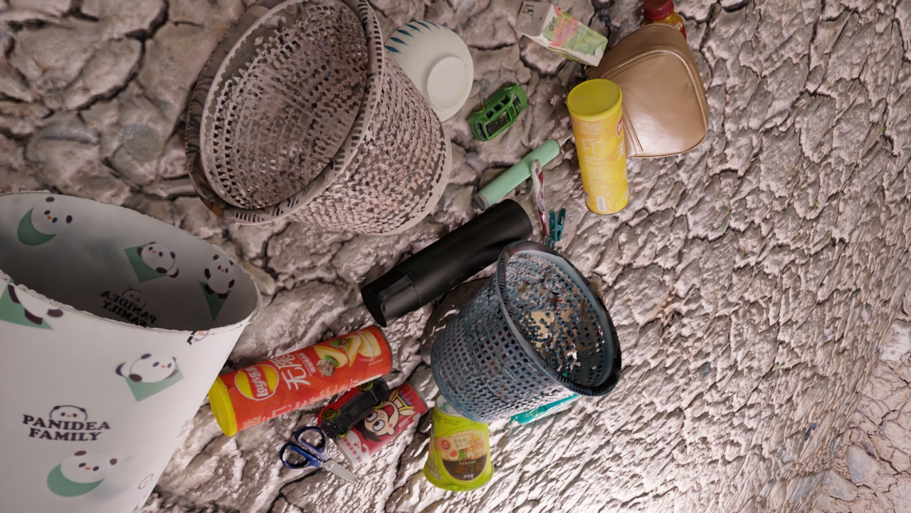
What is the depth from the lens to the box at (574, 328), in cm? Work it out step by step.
Opposite edges: (571, 279), (578, 369)
Real span parallel to the image plane ≈ 15.2 cm
Span in the image = √((578 - 571)² + (369 - 279)²) = 90 px
Focal length ≈ 650 px
Depth = focal length × real span / span in the image = 650 × 15.2 / 90 = 109.8 cm
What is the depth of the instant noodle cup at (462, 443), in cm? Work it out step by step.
Opposite edges: (443, 395), (443, 489)
Real span parallel to the image plane ≈ 14.4 cm
Span in the image = 489 - 395 = 94 px
Depth = focal length × real span / span in the image = 650 × 14.4 / 94 = 99.6 cm
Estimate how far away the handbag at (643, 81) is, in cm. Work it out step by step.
Opposite edges: (626, 35), (685, 151)
Real span parallel to the image plane ≈ 18.7 cm
Span in the image = √((685 - 626)² + (151 - 35)²) = 130 px
Depth = focal length × real span / span in the image = 650 × 18.7 / 130 = 93.5 cm
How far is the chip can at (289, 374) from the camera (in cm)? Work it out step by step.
Opposite edges: (212, 411), (387, 341)
Real span parallel to the image plane ≈ 23.1 cm
Span in the image = √((387 - 212)² + (411 - 341)²) = 188 px
Depth = focal length × real span / span in the image = 650 × 23.1 / 188 = 79.9 cm
